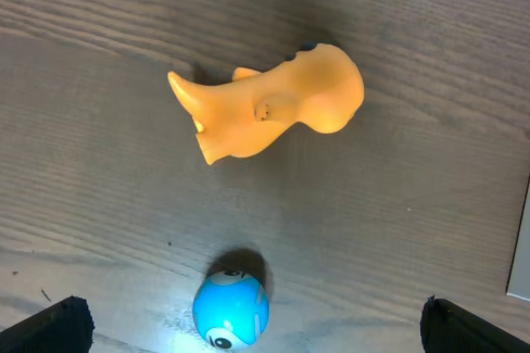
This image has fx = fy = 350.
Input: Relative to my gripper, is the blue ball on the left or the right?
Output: left
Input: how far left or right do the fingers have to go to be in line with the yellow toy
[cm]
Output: left 0.6
